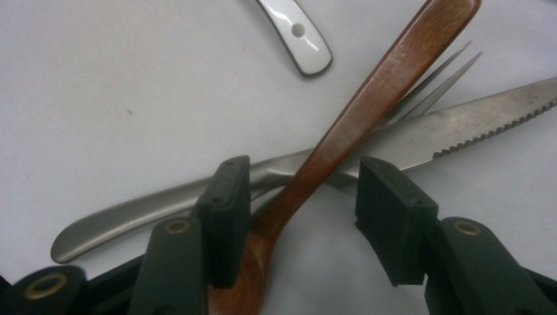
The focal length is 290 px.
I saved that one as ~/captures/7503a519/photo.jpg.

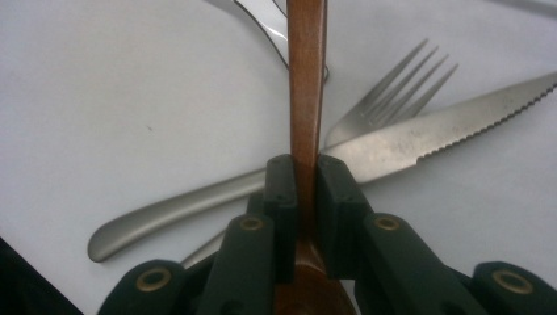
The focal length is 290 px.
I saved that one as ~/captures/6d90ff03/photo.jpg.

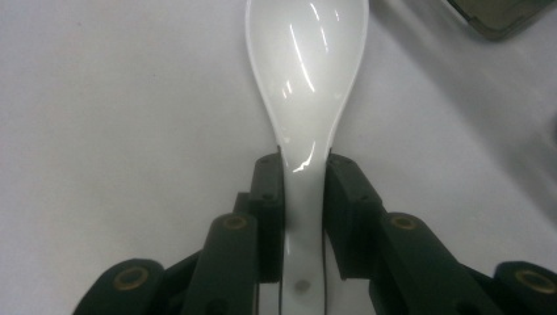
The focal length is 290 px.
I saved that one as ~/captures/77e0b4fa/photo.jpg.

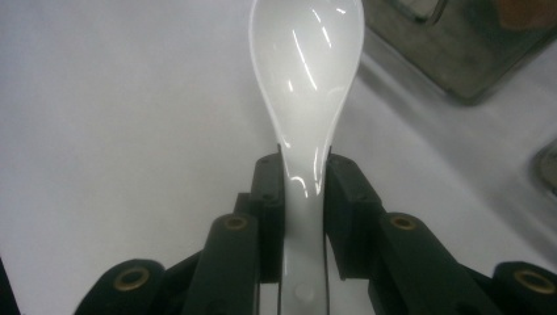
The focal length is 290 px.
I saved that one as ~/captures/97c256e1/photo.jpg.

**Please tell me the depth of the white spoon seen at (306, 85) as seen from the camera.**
9.0 centimeters, roughly.

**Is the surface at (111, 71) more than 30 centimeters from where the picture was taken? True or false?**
False

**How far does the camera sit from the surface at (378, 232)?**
That's 6.5 centimeters.

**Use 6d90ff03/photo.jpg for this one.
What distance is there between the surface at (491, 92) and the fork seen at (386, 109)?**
About 4.3 centimeters.

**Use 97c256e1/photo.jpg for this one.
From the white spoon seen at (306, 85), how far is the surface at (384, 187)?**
I'd say 7.3 centimeters.

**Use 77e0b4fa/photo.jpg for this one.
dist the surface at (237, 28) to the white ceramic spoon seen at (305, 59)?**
Around 4.3 centimeters.

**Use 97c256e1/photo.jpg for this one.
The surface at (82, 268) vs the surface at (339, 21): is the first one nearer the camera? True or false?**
False

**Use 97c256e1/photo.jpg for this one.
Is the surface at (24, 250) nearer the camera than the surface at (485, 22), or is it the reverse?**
The surface at (485, 22), I think.

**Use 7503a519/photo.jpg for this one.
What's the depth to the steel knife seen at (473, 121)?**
Close to 10.9 centimeters.

